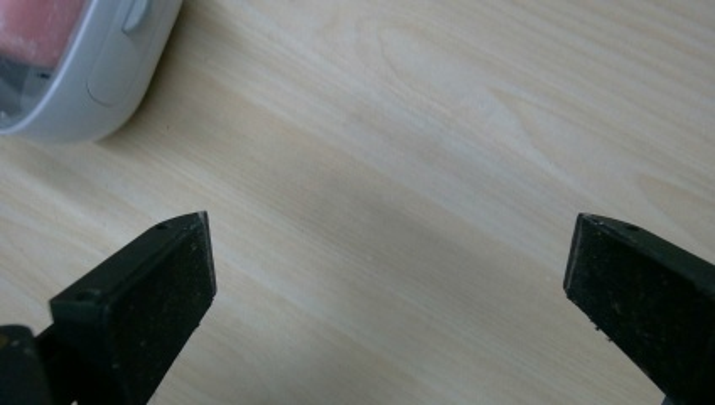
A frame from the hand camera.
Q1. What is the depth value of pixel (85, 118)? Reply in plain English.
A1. Pixel (85, 118) has a depth from the camera of 6.2 inches.

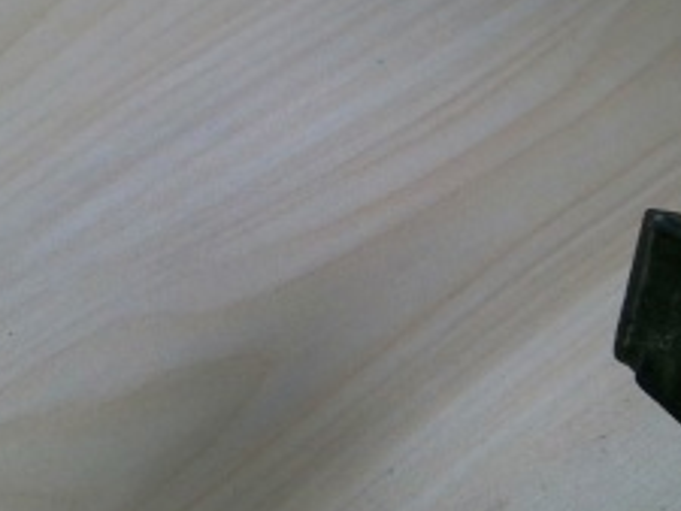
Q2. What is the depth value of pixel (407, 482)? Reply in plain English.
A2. Pixel (407, 482) has a depth from the camera of 6.3 inches.

